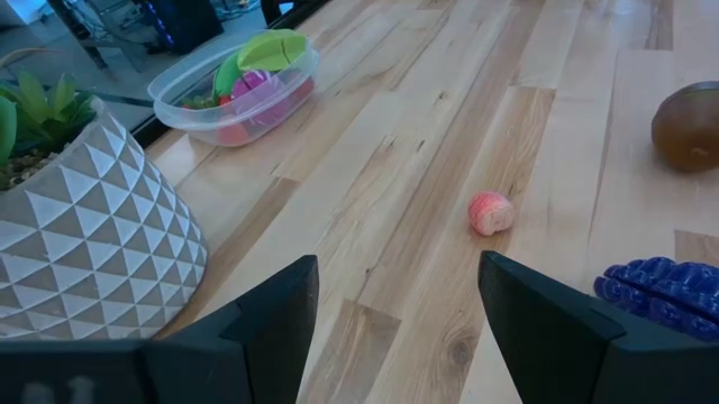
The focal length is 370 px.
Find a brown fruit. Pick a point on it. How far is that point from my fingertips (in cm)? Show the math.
Where the fingertips would meet: at (396, 269), depth: about 11.0 cm
Brown fruit: at (685, 122), depth: about 22.4 cm
Ahead = object depth - fingertip depth = 22.4 - 11.0 = 11.4 cm
Right of the fingertips: about 19.0 cm
Down from the fingertips: about -7.1 cm
Total distance = sqrt(ahead^2 + right^2 + down^2) = sqrt(11.4^2 + 19.0^2 + (-7.1)^2) = 23.3 cm
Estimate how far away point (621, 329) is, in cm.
6.0
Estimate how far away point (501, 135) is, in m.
0.309
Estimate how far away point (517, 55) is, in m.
0.390
